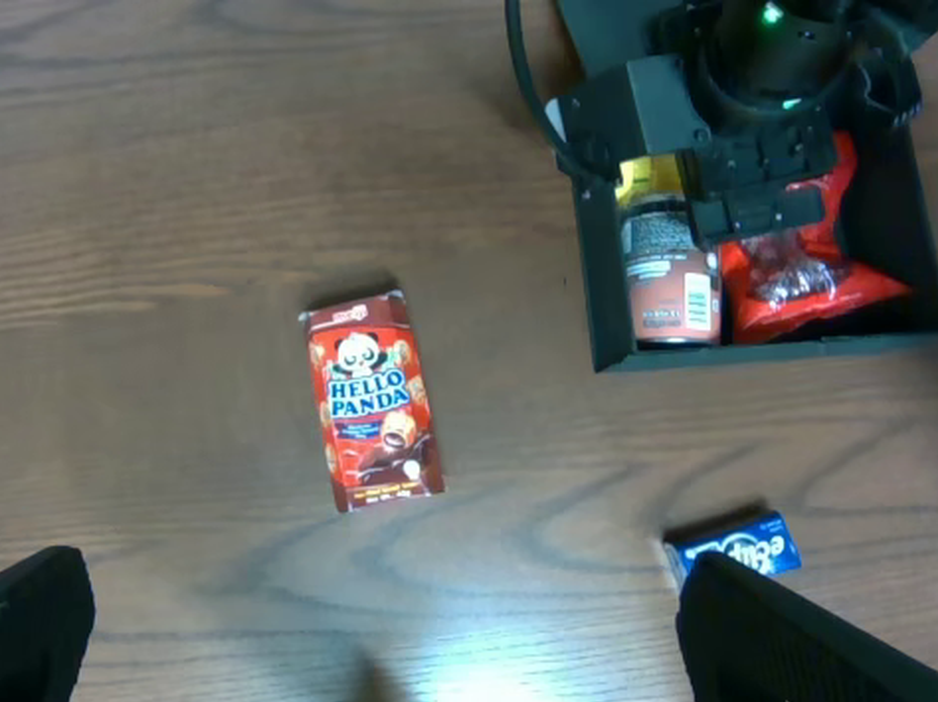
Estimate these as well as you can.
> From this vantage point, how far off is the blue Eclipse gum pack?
43.2 centimeters
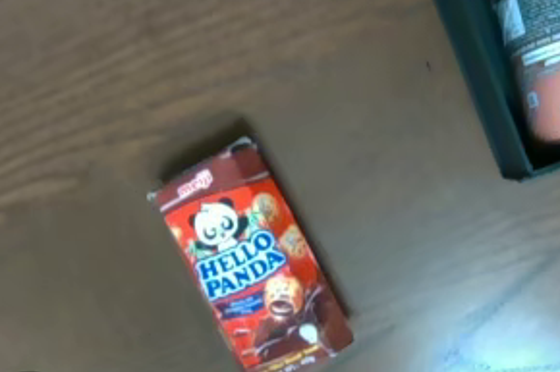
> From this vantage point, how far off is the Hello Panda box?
38.6 centimeters
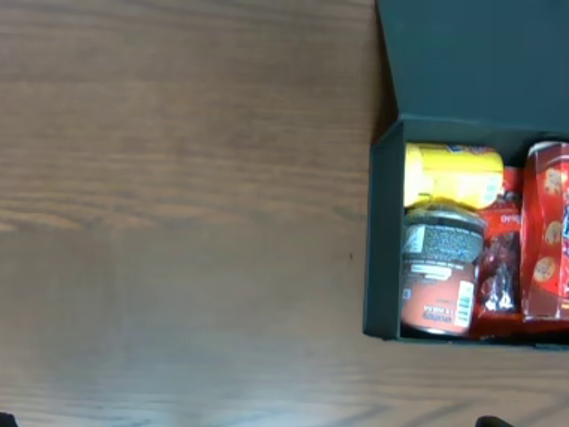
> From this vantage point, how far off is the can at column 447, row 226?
40.1 centimeters
